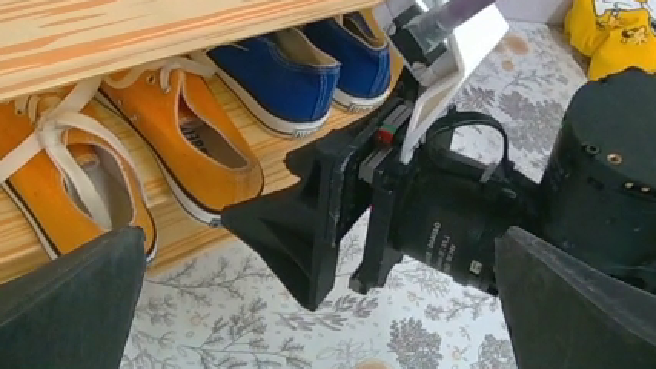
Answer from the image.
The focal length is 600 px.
[INFO] the outer orange shoe near column 43, row 148 distance (gripper tips) (centimeters): 28.3
